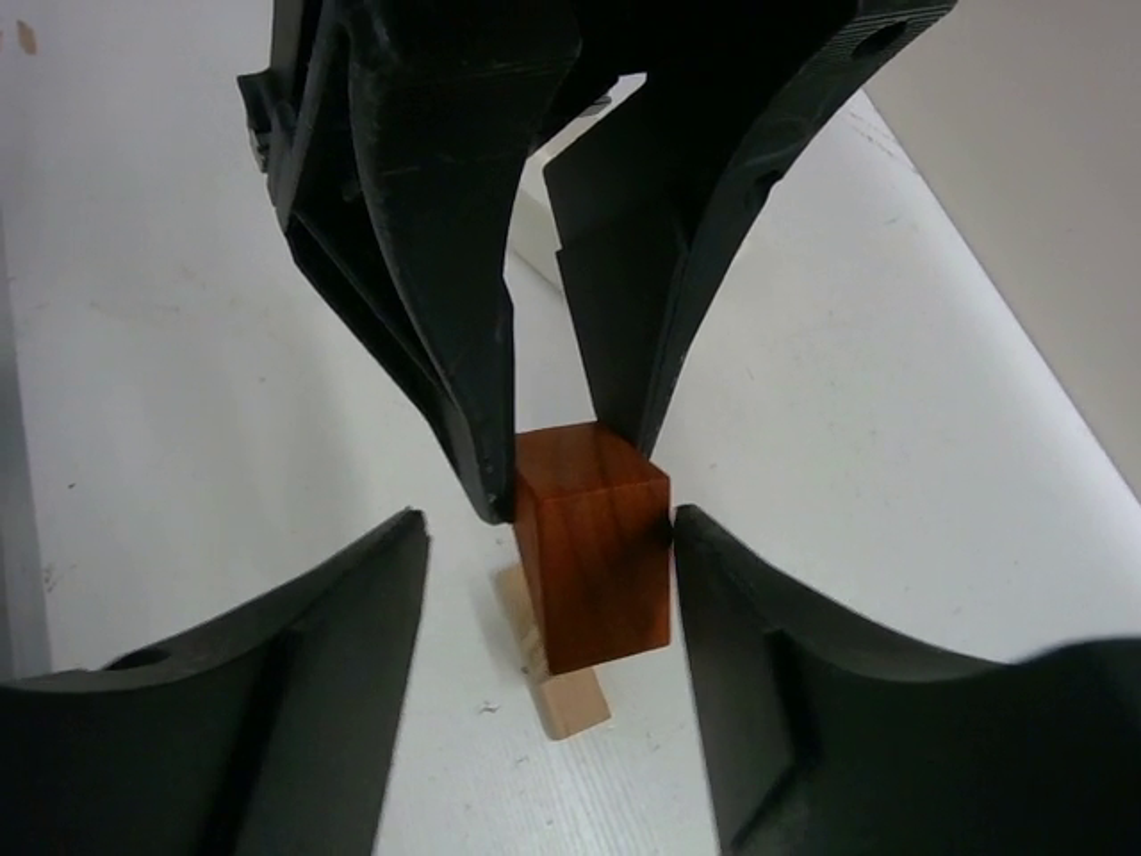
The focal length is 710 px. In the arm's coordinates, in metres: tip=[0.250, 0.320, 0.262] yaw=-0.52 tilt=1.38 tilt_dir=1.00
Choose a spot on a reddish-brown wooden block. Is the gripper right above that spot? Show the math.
Reddish-brown wooden block: at (592, 509)
Where the gripper would land: (549, 524)
Error right in the picture ≈ 0.008 m
Error up in the picture ≈ 0.002 m
Picture right, in the arm's axes = (cos(yaw), sin(yaw)) = (cos(-0.52), sin(-0.52)) = (0.868, -0.497)
Picture up, in the arm's axes = (-sin(yaw), cos(yaw)) = (0.497, 0.868)
Move = error right · picture right + error up · picture up = 0.008 · (0.868, -0.497) + 0.002 · (0.497, 0.868) = (0.008, -0.002) m
Goal = tip + move = (0.250, 0.320) + (0.008, -0.002) = (0.258, 0.318) m
Length of the move = √(0.008² + (-0.002)²) = 0.008 m
Lined up (within 0.02 m)? 0.008 < 0.02, so yes
